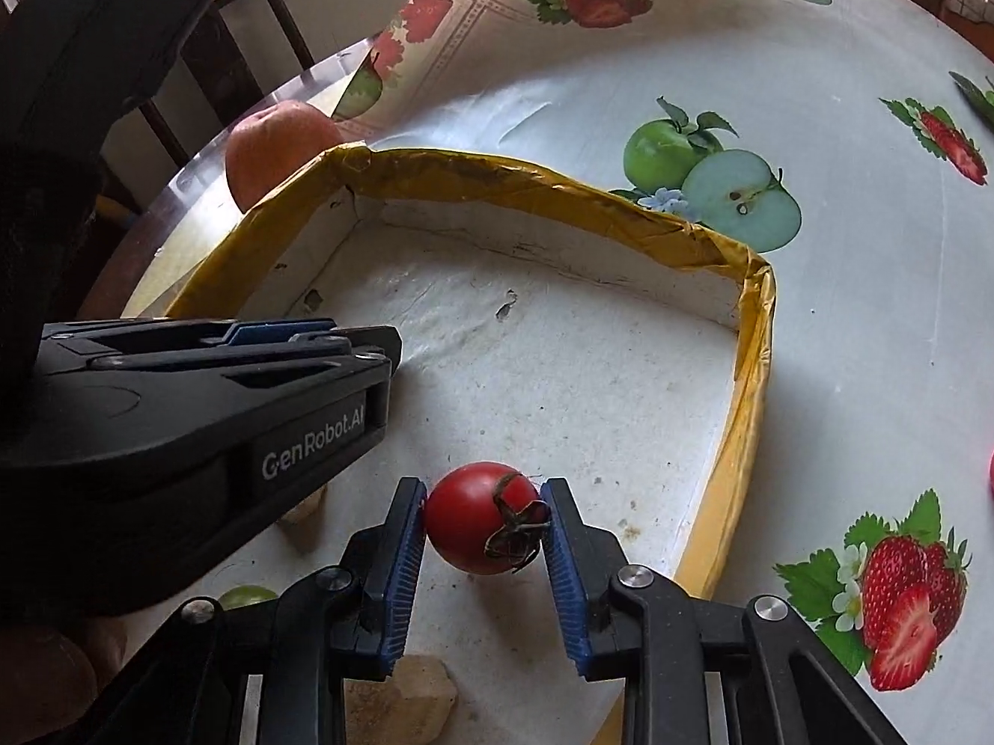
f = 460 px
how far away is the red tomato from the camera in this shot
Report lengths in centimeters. 10.1
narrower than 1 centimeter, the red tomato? No
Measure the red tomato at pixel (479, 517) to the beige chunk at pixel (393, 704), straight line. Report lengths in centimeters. 5.1
